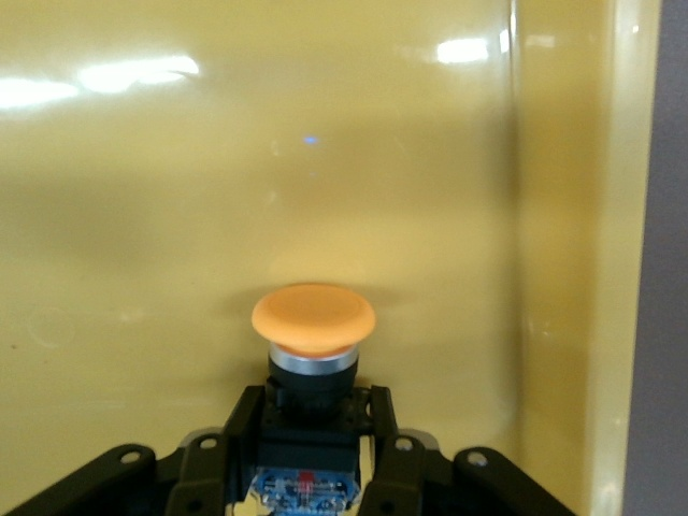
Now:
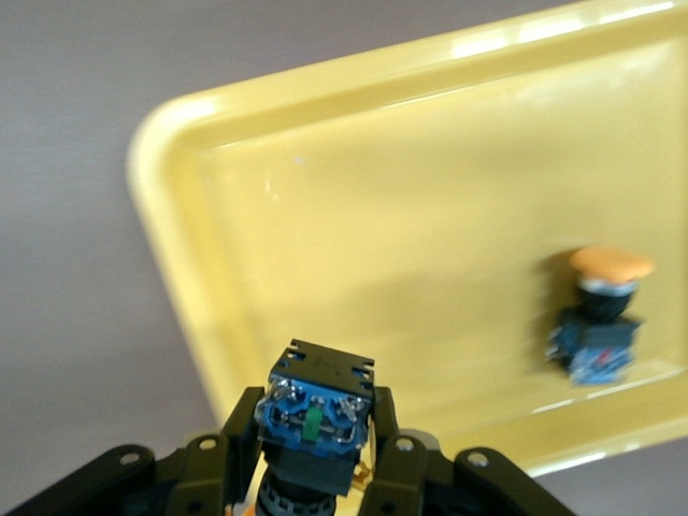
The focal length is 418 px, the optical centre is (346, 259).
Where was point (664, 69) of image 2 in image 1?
out of view
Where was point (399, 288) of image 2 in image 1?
out of view
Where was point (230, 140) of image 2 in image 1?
out of view
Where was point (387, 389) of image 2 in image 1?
on the gripper
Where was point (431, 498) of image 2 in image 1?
on the gripper
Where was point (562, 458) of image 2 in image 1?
out of view
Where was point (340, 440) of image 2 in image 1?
moved
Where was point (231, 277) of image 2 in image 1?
out of view
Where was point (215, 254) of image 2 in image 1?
out of view
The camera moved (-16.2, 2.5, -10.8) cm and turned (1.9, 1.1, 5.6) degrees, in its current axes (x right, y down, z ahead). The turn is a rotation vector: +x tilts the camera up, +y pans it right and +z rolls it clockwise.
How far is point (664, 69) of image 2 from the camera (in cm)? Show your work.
Same point in image 1: out of view, so can't triangulate
Depth by eye ≈ 23.4 cm
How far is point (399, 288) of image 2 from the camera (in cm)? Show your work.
Same point in image 1: out of view, so can't triangulate
Depth by eye ≈ 25.4 cm
